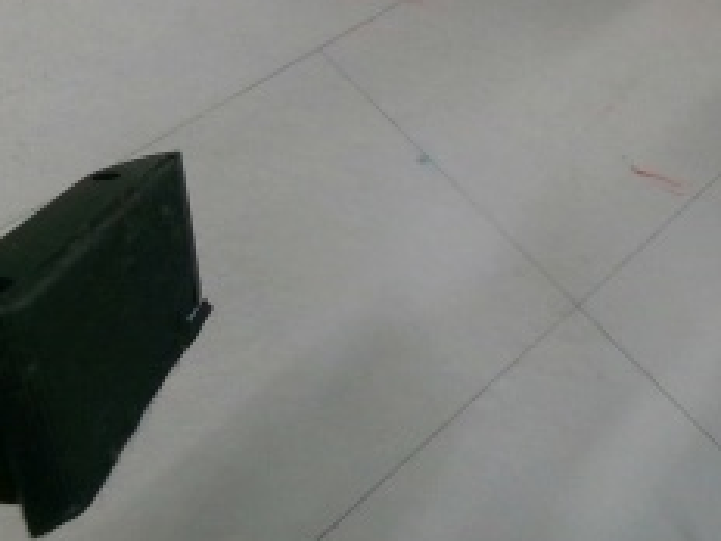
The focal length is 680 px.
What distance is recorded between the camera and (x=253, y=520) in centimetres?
12.3

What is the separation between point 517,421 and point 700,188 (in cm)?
7.7

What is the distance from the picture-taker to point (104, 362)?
7.5cm

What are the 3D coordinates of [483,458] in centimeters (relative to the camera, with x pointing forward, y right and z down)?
(12.8, 2.4, 3.6)

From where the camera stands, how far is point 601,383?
5.30 inches

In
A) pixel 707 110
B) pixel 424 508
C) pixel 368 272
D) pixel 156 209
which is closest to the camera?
pixel 156 209

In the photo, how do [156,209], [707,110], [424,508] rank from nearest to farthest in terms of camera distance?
1. [156,209]
2. [424,508]
3. [707,110]

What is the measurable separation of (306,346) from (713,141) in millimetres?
115

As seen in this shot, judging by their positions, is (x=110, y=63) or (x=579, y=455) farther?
(x=110, y=63)

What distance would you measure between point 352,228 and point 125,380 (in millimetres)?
78

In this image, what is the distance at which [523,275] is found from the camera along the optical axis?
0.146 metres

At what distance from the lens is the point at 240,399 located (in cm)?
13.3

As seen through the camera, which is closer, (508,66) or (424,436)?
(424,436)

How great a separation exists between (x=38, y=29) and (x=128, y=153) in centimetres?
4.6

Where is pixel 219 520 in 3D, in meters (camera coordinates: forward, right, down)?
(0.123, -0.024, 0.044)

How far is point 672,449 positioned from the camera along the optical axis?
0.422 ft

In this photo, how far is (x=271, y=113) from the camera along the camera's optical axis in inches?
6.45

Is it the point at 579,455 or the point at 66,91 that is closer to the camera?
the point at 579,455

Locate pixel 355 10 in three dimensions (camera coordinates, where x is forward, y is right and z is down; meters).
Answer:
(0.179, -0.001, -0.069)

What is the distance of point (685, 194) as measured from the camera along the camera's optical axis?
0.511 feet

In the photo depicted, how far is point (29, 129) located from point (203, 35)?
0.047 metres

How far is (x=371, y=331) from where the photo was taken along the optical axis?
140 millimetres

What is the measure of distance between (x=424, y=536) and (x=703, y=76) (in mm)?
139
